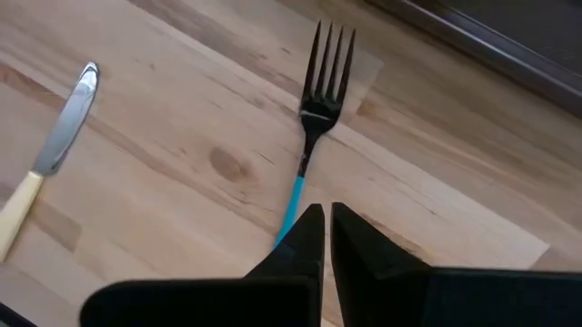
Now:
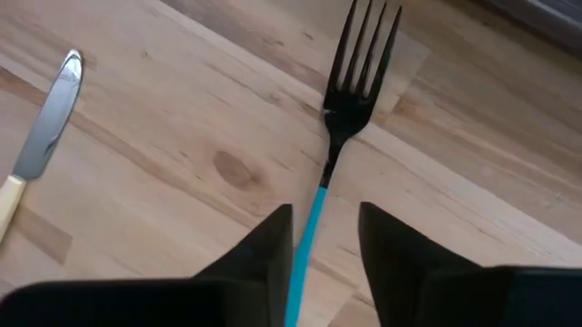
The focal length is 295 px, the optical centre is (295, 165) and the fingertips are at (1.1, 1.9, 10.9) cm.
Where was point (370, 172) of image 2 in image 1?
[339, 163]
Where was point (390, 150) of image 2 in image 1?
[355, 144]
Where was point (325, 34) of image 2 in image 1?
[299, 50]
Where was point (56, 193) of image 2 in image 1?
[70, 186]
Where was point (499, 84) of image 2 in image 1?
[439, 89]
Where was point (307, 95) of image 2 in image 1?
[286, 99]
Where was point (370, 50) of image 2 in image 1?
[335, 63]
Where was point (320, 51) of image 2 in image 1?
[296, 63]
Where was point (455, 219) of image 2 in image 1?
[411, 203]
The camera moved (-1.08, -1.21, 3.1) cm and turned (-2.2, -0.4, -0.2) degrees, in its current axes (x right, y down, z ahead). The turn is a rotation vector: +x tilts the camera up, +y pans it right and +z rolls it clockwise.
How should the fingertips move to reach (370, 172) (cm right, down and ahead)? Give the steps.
In image 1: (339, 163)
Lens distortion: small
Corrected for the turn = (339, 163) rotated by (2.2, 0.4, 0.2) degrees = (341, 152)
Parallax in x = 341 - 370 = -29 px
Pixels from centre = 341 - 295 = 46 px
Depth = (focal length * move right - pixels from centre * move ahead) / parallax = (295 * (-1.08) - 46 * 3.1) / (-29) = (-318.6 - 142.6) / (-29) = -461.2 / (-29) = 15.9 cm
Right of the camera = (x - centre x) * depth / focal length = (370 - 295) * 15.9 / 295 = 4.0 cm
Down from the camera = (y - centre y) * depth / focal length = (172 - 165) * 15.9 / 295 = 0.4 cm
From the fingertips = (right, down, depth) - fingertips = (4.0, 0.4, 15.9) - (1.1, 1.9, 10.9) = (2.9, -1.5, 5.0) cm
Would the fingertips close on that exact spot? no
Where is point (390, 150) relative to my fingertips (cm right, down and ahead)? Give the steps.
In image 1: (355, 144)
Lens distortion: small
Corrected for the turn = (355, 144) rotated by (2.2, 0.4, 0.2) degrees = (357, 133)
Parallax in x = 357 - 390 = -33 px
Pixels from centre = 357 - 295 = 62 px
Depth = (focal length * move right - pixels from centre * move ahead) / parallax = (295 * (-1.08) - 62 * 3.1) / (-33) = (-318.6 - 192.2) / (-33) = -510.8 / (-33) = 15.5 cm
Right of the camera = (x - centre x) * depth / focal length = (390 - 295) * 15.5 / 295 = 5.0 cm
Down from the camera = (y - centre y) * depth / focal length = (150 - 165) * 15.5 / 295 = -0.8 cm
From the fingertips = (right, down, depth) - fingertips = (5.0, -0.8, 15.5) - (1.1, 1.9, 10.9) = (3.9, -2.7, 4.6) cm
Would the fingertips close on that exact spot? no
